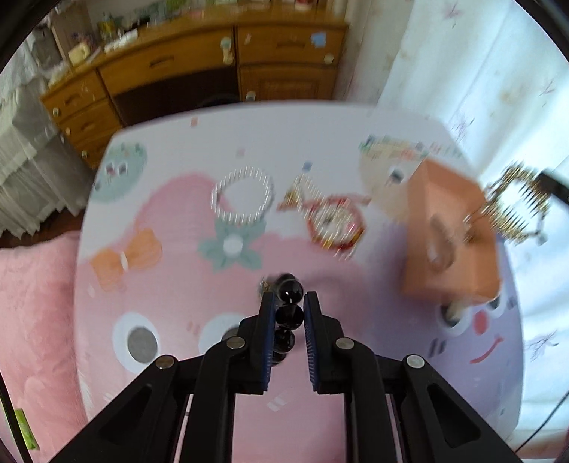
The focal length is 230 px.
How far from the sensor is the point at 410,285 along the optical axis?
213mm

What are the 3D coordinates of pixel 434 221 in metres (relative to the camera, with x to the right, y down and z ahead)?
(0.203, -0.016, 0.264)

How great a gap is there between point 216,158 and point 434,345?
360mm

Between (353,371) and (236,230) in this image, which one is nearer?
(353,371)

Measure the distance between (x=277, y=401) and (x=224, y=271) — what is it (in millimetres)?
144

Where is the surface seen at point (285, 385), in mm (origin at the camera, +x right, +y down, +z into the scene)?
(0, 147, 185)

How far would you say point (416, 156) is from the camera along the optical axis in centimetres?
31.6

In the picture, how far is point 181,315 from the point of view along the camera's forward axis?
8.20 inches

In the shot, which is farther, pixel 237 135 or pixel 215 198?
pixel 237 135

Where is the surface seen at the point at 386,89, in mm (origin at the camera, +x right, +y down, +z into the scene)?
(232, -329, 421)

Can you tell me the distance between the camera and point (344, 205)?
0.879 feet

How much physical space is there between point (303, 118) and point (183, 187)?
0.680 ft

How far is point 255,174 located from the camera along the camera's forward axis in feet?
0.920

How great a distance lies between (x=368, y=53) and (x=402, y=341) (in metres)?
0.660

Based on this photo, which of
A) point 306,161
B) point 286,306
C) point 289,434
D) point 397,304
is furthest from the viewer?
point 306,161

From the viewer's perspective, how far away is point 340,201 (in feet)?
0.887

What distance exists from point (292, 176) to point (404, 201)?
15.1cm

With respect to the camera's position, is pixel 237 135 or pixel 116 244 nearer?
pixel 116 244

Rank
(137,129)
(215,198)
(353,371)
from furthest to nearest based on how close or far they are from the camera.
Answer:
1. (137,129)
2. (215,198)
3. (353,371)

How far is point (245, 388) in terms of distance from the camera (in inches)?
2.49

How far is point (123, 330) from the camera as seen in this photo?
0.637 ft

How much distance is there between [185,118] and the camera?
328mm

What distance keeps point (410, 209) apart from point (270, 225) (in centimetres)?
17.8
